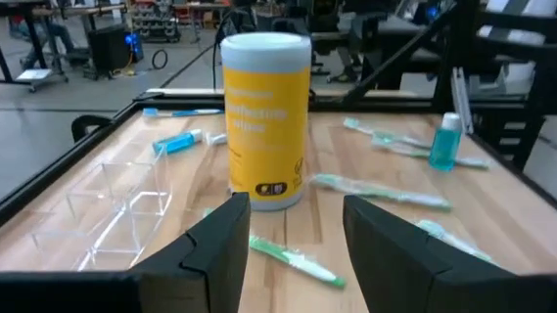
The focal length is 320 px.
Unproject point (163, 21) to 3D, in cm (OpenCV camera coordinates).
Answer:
(-138.0, -163.1, 372.8)

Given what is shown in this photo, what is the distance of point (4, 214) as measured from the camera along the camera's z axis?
0.340 meters

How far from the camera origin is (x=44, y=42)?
124.24 inches

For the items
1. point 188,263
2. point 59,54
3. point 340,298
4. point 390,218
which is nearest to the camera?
point 188,263

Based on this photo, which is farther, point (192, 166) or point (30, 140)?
point (30, 140)

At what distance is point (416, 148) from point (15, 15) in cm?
370.6

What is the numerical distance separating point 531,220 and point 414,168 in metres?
0.130

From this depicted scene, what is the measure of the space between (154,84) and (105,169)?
2712mm

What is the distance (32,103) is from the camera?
8.368 feet

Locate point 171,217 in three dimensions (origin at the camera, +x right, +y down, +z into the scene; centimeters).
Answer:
(-11.9, 6.8, 34.9)

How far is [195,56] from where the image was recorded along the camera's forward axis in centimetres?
352.5

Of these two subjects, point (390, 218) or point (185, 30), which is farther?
point (185, 30)

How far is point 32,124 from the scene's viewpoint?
7.439ft

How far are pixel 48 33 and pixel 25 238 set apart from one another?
3594 mm

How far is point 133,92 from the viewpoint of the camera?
2724mm

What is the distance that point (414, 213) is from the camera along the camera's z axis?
13.96 inches

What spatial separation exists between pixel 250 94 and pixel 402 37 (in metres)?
0.634

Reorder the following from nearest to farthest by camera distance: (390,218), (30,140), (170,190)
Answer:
1. (390,218)
2. (170,190)
3. (30,140)

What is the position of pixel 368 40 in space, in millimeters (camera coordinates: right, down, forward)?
(149, -193, 528)

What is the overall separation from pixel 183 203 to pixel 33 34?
3575 millimetres

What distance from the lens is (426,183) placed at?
397 mm

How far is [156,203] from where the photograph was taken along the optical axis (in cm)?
36.7

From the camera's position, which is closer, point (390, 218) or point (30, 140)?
point (390, 218)
